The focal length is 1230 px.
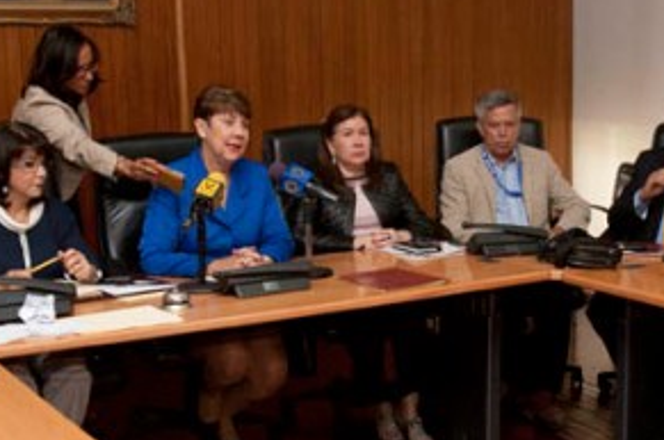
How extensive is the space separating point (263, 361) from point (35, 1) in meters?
1.91

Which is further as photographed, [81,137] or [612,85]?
[612,85]

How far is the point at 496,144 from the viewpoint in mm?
4529

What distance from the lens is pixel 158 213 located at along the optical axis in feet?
13.0

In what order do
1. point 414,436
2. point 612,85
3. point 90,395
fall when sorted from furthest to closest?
1. point 612,85
2. point 414,436
3. point 90,395

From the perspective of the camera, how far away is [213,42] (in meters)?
5.54

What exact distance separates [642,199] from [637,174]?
0.14 m

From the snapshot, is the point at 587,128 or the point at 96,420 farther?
the point at 587,128

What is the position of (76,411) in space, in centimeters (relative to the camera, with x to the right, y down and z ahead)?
(-69, 52, 337)

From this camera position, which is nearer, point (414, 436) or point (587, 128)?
point (414, 436)

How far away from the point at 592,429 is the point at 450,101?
2.34 metres

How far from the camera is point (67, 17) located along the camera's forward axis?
513cm

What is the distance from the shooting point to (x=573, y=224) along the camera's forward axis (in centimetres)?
467

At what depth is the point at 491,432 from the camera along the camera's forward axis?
4089mm

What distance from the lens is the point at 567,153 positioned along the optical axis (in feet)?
22.4

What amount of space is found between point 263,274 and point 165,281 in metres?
0.34

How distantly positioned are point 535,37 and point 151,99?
88.4 inches

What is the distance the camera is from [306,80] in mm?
5836

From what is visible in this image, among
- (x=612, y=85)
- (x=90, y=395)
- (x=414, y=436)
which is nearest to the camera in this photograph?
(x=90, y=395)

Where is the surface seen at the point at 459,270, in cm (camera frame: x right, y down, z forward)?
(41, 16, 391)

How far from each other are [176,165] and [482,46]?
106 inches

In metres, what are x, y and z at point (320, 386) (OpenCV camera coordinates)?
(-0.05, 0.69, 5.06)

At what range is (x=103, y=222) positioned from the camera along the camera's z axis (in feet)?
14.3
